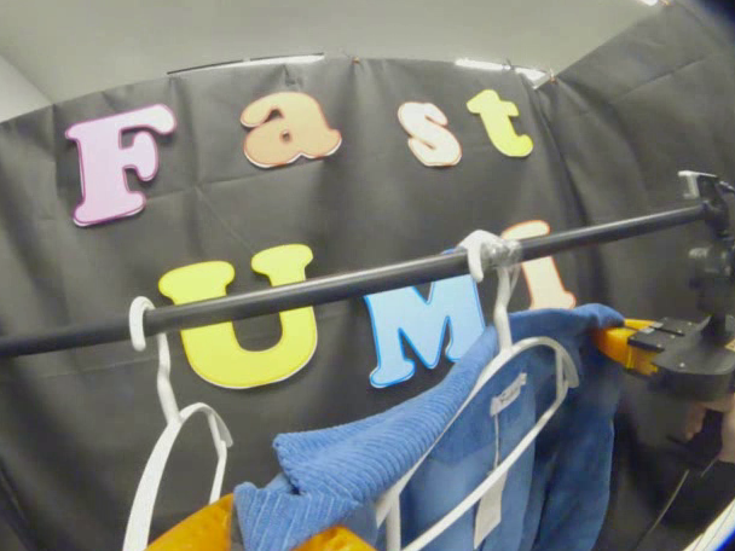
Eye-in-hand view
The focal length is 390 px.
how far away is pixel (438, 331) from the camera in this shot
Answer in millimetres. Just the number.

1003

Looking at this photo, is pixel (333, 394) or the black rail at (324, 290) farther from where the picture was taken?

pixel (333, 394)

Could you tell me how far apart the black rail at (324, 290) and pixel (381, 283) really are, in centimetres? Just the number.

4.0

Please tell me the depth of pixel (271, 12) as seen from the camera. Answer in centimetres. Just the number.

195.6

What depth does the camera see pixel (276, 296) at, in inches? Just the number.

9.9

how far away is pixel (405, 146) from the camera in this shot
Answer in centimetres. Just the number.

109.0

